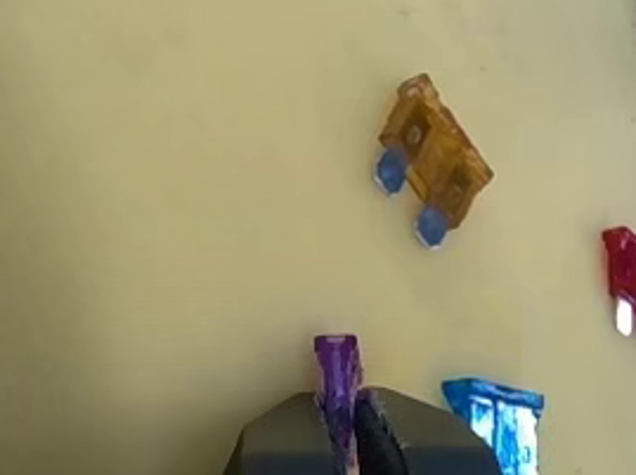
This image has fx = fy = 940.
[INFO] est. distance the purple fuse near (334,372) to the amber fuse near (431,154): 40 mm
[INFO] Distance (pixel (10,79), the red fuse near (634,277)): 123 mm
[INFO] viewer distance to pixel (211,116): 105 mm
[INFO] the purple fuse near (334,372) range from camera: 101 mm
[INFO] more distant: the red fuse near (634,277) or the amber fuse near (431,154): the red fuse
[INFO] pixel (225,384) distance from pixel (211,116): 30 mm
[INFO] pixel (466,270)/pixel (261,313) closer to camera: pixel (261,313)
[INFO] pixel (365,419) camera depth: 93 mm
